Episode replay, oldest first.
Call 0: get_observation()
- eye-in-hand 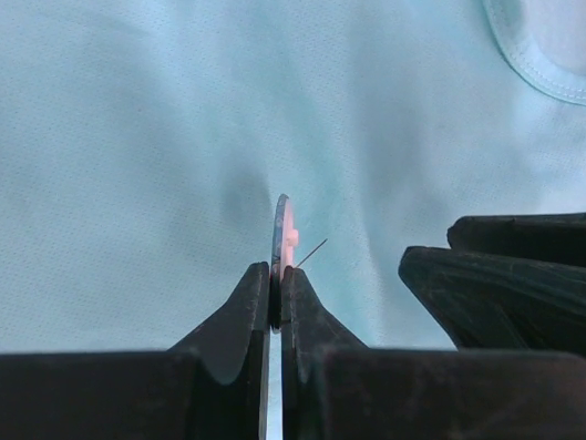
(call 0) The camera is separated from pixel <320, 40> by 17.6cm.
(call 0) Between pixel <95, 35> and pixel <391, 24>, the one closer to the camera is pixel <95, 35>.
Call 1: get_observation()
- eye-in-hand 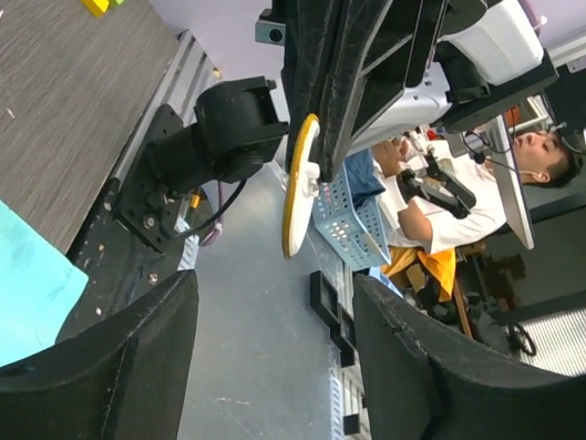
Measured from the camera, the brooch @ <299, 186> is 14.0cm away.
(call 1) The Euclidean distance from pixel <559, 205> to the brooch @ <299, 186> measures 523.3cm.
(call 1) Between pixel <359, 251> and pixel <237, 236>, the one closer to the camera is pixel <237, 236>.
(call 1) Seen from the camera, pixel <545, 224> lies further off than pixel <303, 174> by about 466.0cm.
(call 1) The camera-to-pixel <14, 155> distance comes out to 36.0cm.
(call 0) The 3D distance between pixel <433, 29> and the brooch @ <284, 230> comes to 10.7cm.
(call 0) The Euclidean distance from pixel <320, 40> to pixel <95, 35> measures 7.8cm.
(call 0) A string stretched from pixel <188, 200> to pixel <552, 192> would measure 16.9cm.
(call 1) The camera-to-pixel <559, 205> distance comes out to 468.5cm.
